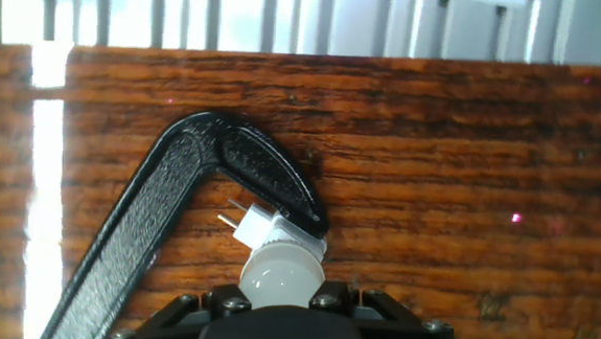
Which object, the tiny white frosted light bulb seen at (281, 273) or the small white socket block seen at (256, 224), has more distance to the camera? The small white socket block
Tell me how far into the scene the spot at (239, 235) sits, measured from the camera. [centimeters] 34.4cm
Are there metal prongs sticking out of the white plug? Yes, two metal prongs stick out of it.
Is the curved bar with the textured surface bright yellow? No, it's black.
How far off is the spot at (27, 117) from whoever took this picture (centimeters)? 34.7cm
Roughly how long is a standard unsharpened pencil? About 19 centimetres
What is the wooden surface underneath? The wooden surface is under the small white bulb and the black curved bar.
Which is farther out, the spot at (299, 254) or the spot at (417, 255)? The spot at (417, 255)
